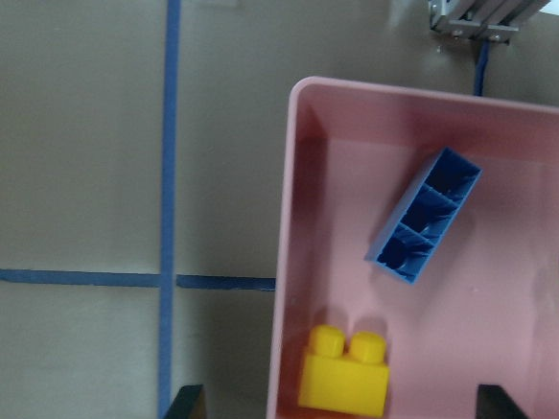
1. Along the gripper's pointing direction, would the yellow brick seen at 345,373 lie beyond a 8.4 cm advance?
yes
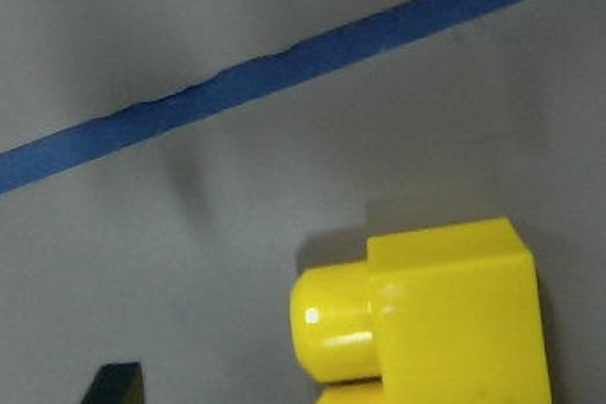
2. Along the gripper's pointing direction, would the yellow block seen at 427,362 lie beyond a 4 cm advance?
no
